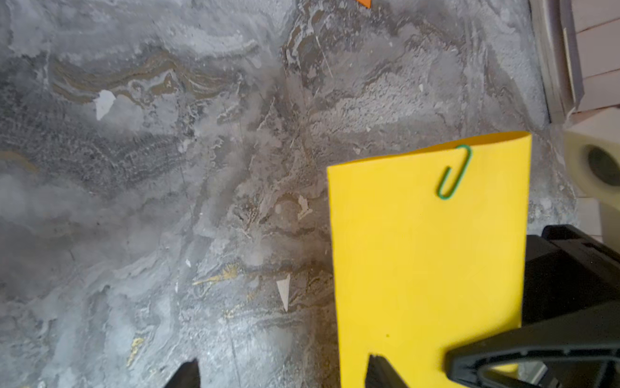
the green paperclip at (453, 172) z distance from camera: 13.7 cm.
pixel (4, 218) z distance from camera: 11.1 cm.
pixel (44, 202) z distance from camera: 11.9 cm.
pixel (512, 376) z distance from camera: 16.3 cm.
pixel (2, 33) z distance from camera: 11.1 cm.
pixel (39, 273) z distance from camera: 11.8 cm.
